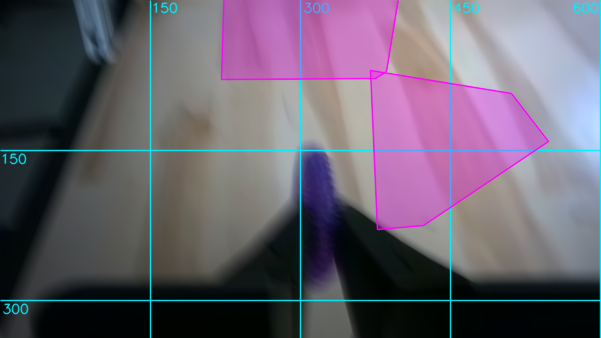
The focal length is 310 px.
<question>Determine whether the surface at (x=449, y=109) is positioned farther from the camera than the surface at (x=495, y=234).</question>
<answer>Yes.</answer>
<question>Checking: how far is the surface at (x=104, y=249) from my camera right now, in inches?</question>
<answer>6.7 in.</answer>
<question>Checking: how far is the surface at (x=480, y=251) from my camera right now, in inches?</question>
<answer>6.0 in.</answer>
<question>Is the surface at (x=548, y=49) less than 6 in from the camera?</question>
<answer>No.</answer>
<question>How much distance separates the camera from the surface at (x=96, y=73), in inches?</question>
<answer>10.2 in.</answer>
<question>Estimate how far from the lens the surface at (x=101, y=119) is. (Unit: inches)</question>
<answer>9.0 in.</answer>
